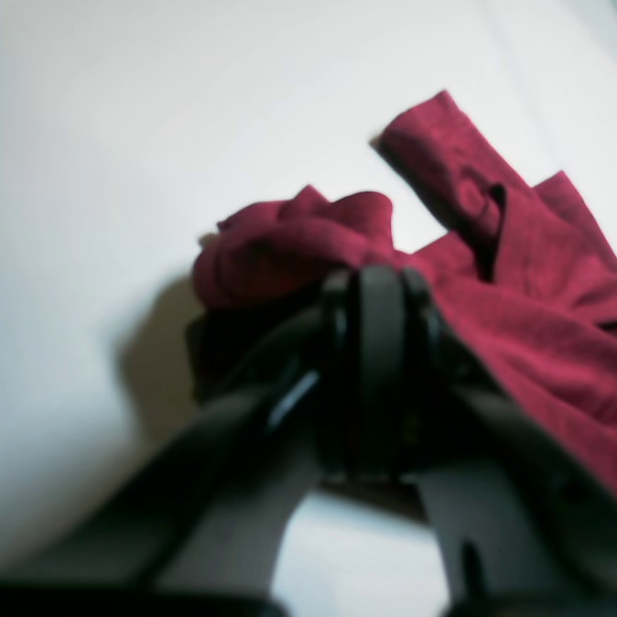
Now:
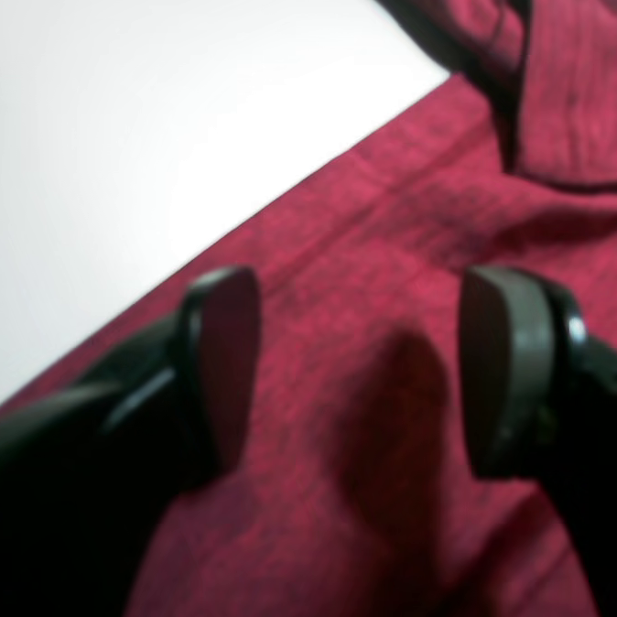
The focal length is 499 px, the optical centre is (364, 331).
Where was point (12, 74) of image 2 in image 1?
[176, 207]
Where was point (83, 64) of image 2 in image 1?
[220, 206]
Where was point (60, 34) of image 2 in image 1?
[208, 185]
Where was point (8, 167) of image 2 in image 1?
[170, 267]
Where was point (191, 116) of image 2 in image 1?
hidden
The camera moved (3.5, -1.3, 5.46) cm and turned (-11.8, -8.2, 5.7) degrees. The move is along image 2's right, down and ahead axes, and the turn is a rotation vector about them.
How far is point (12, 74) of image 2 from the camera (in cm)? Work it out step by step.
In image 1: (176, 207)
Lens distortion: small
Without the rotation = (176, 207) rotated by (11.8, 8.2, -5.7) degrees = (227, 116)
Disparity in x = 227 - 12 = 215 px
Pixels from centre = 227 - 364 = -137 px
Depth = (focal length × move right - pixels from centre × move ahead) / disparity = (499 × 3.5 - (-137) × 5.46) / 215 = (1746.5 - (-748.02)) / 215 = 2494.52 / 215 = 11.6 cm
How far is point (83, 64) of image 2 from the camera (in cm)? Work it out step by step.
In image 1: (220, 206)
Lens distortion: small
Without the rotation = (220, 206) rotated by (11.8, 8.2, -5.7) degrees = (270, 108)
Disparity in x = 270 - 83 = 187 px
Pixels from centre = 270 - 364 = -94 px
Depth = (focal length × move right - pixels from centre × move ahead) / disparity = (499 × 3.5 - (-94) × 5.46) / 187 = (1746.5 - (-513.24)) / 187 = 2259.74 / 187 = 12.1 cm
